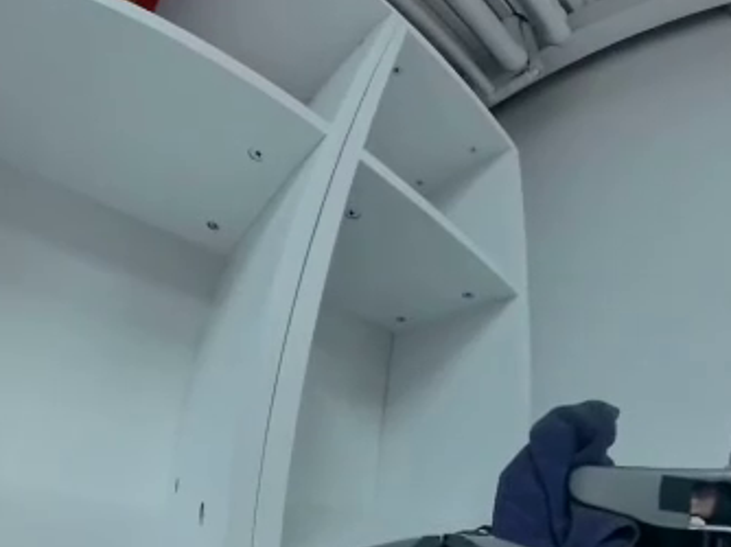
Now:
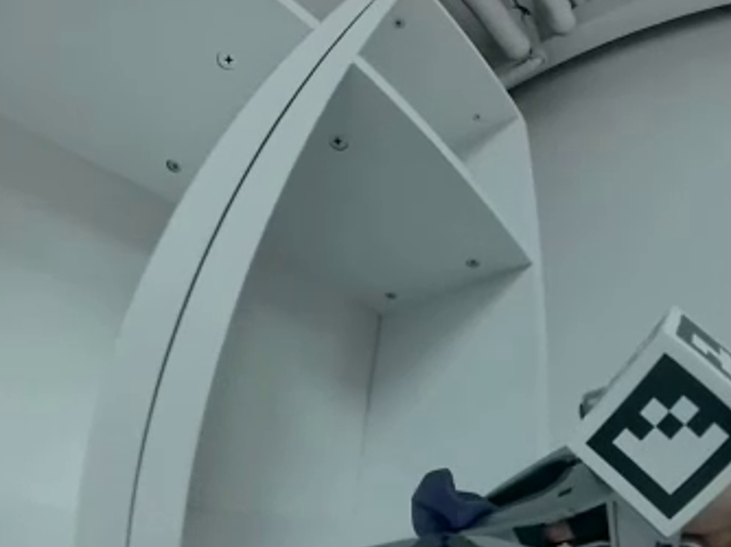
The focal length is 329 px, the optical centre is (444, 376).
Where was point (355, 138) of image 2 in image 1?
[365, 210]
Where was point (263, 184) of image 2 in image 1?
[310, 291]
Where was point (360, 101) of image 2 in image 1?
[368, 186]
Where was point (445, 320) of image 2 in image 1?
[446, 342]
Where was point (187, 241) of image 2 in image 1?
[269, 342]
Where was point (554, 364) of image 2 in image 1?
[550, 370]
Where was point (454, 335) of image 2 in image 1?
[454, 356]
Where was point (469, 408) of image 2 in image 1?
[467, 418]
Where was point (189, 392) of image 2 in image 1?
[282, 436]
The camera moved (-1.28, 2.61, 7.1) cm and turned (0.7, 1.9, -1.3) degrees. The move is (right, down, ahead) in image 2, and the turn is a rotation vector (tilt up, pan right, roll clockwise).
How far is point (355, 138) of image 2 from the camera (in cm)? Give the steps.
In image 1: (365, 210)
Lens distortion: too large to triangulate
Estimated depth ≈ 21.2 cm
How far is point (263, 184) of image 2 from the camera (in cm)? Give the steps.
In image 1: (310, 291)
Lens distortion: too large to triangulate
Estimated depth ≈ 11.0 cm
